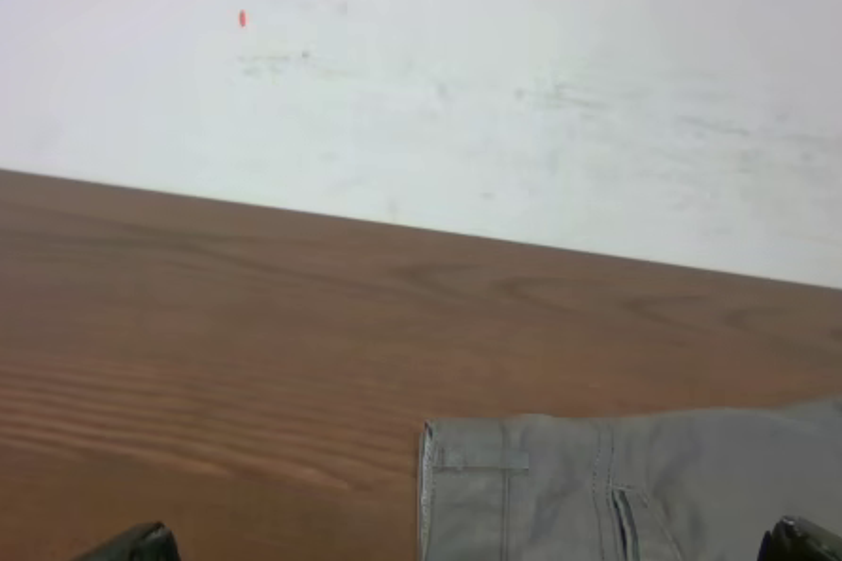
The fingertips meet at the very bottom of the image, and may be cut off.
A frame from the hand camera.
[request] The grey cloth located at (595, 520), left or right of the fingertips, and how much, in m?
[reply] 0.065 m to the right or so.
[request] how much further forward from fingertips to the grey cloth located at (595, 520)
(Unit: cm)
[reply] I'd say 17.8 cm.
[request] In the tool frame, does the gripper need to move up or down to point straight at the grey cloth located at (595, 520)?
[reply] It's down in the gripper's frame.
